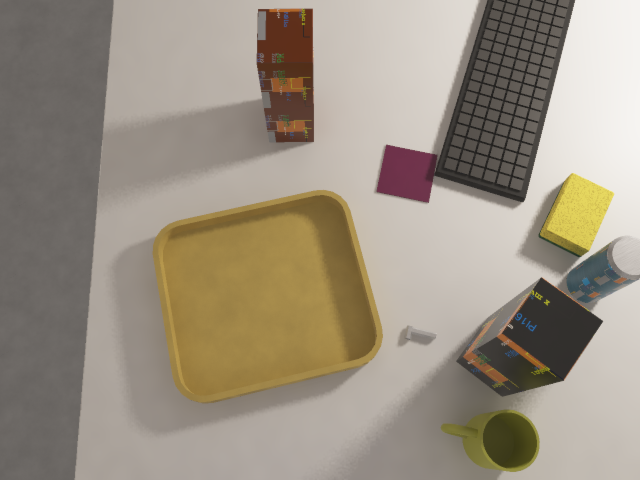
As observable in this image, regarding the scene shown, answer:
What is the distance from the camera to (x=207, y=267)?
849 mm

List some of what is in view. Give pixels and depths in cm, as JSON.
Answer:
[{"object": "keyboard", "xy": [505, 96], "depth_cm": 92.1}, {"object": "box", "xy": [286, 73], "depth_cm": 74.2}]

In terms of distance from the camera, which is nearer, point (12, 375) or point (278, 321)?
point (278, 321)

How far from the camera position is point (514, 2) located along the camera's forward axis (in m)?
0.969

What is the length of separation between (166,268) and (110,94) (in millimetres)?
291

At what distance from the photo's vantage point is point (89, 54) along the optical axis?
2056 mm

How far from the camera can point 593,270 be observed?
0.761m

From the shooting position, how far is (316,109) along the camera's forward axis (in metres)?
0.929

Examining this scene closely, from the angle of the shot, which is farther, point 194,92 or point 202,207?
point 194,92

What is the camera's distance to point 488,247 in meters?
0.862

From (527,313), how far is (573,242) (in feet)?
0.864

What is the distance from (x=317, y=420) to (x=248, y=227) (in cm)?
27.5

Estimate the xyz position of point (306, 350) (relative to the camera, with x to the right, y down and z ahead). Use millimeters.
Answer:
(-18, 144, 815)

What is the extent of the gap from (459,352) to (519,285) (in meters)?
0.126

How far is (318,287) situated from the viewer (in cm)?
84.1

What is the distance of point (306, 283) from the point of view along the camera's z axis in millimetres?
843

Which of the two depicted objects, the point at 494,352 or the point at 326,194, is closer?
the point at 494,352

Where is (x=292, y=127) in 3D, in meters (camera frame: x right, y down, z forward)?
(-0.038, -0.156, 0.869)
